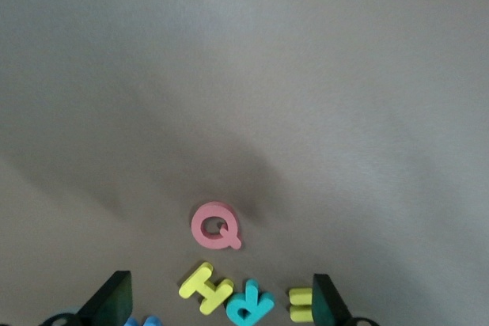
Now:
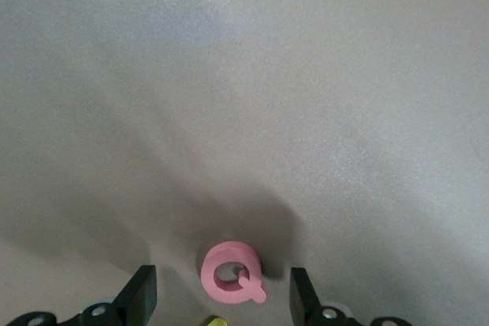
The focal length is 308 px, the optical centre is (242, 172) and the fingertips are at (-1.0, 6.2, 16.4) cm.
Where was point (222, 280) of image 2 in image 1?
[208, 231]
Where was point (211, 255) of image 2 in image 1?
[198, 211]
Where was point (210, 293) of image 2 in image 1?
[199, 241]
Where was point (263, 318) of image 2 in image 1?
[240, 261]
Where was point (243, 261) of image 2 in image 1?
[223, 216]
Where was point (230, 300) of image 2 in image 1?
[214, 246]
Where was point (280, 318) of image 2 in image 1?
[254, 262]
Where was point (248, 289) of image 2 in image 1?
[227, 238]
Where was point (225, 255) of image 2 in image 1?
[209, 211]
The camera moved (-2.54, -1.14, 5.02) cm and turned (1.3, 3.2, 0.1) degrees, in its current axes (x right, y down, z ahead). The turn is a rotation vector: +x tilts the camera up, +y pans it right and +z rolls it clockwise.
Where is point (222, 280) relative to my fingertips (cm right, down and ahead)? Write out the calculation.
Same point in image 1: (208, 231)
Lens distortion: small
Corrected for the turn = (208, 231) rotated by (-1.3, -3.2, -0.1) degrees = (190, 239)
Shift in y = 239 - 280 = -41 px
Pixels from centre = 239 - 172 = 67 px
Depth = (focal length * move down - pixels from centre * move ahead) / shift = (308 * (-1.14) - 67 * 5.02) / (-41) = (-351.12 - 336.34) / (-41) = -687.46 / (-41) = 16.8 cm
Right of the camera = (x - centre x) * depth / focal length = (222 - 242) * 16.8 / 308 = -1.1 cm
Down from the camera = (y - centre y) * depth / focal length = (280 - 172) * 16.8 / 308 = 5.9 cm
Offset = (right, down, depth) - fingertips = (-1.1, 5.9, 16.8) - (-1.0, 6.2, 16.4) = (-0.1, -0.3, 0.4) cm
Would the fingertips close on that exact spot? yes
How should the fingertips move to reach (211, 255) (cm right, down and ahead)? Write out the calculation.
Same point in image 1: (198, 211)
Lens distortion: small
Corrected for the turn = (198, 211) rotated by (-1.3, -3.2, -0.1) degrees = (180, 219)
Shift in y = 219 - 255 = -36 px
Pixels from centre = 219 - 172 = 47 px
Depth = (focal length * move down - pixels from centre * move ahead) / shift = (308 * (-1.14) - 47 * 5.02) / (-36) = (-351.12 - 235.94) / (-36) = -587.06 / (-36) = 16.3 cm
Right of the camera = (x - centre x) * depth / focal length = (211 - 242) * 16.3 / 308 = -1.6 cm
Down from the camera = (y - centre y) * depth / focal length = (255 - 172) * 16.3 / 308 = 4.4 cm
Offset = (right, down, depth) - fingertips = (-1.6, 4.4, 16.3) - (-1.0, 6.2, 16.4) = (-0.6, -1.8, -0.1) cm
Would the fingertips close on that exact spot? no
